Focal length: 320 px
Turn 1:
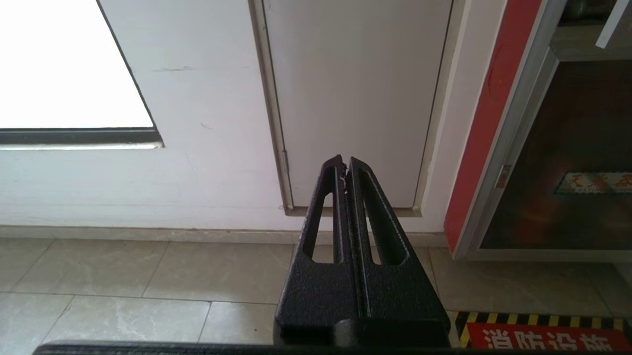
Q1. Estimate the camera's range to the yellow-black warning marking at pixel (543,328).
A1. ~112.6 cm

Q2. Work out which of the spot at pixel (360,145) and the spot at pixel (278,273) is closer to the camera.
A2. The spot at pixel (360,145)

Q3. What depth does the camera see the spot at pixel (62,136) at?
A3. ~124.5 cm

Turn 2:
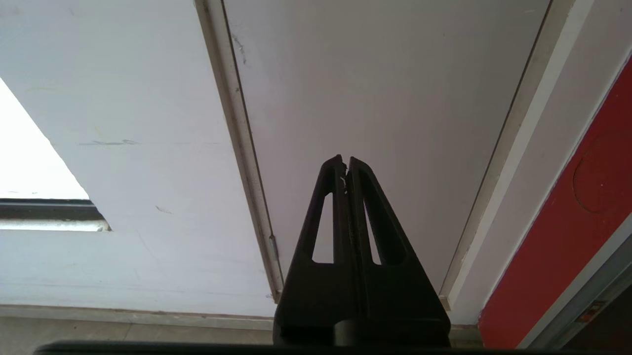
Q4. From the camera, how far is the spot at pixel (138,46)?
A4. ~53.4 cm

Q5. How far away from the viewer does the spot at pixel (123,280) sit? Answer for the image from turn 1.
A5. ~138.4 cm

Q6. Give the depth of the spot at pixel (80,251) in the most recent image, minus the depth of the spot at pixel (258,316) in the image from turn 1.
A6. -27.8 cm

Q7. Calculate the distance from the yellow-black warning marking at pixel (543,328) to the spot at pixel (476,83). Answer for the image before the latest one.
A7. ~89.5 cm

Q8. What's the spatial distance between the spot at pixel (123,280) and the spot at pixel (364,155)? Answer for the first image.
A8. ~116.7 cm

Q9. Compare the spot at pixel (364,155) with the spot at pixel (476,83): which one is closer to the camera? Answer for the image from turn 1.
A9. The spot at pixel (476,83)

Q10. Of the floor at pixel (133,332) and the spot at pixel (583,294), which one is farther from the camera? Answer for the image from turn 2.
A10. The floor at pixel (133,332)

